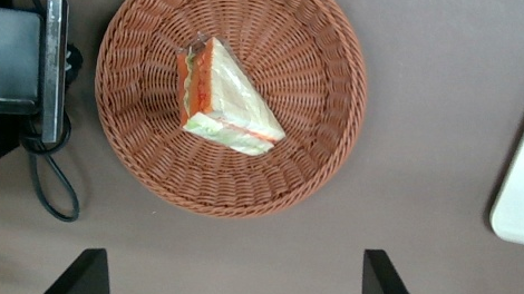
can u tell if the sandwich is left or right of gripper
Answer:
left
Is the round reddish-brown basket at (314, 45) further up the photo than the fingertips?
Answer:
yes
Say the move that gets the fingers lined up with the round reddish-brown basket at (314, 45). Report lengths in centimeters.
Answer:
6.4 right, then 7.8 up
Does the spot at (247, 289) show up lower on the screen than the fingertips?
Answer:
yes
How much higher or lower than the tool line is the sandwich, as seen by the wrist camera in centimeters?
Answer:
2.4 up
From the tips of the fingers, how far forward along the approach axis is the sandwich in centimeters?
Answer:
25.8
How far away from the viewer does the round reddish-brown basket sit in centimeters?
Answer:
49.6
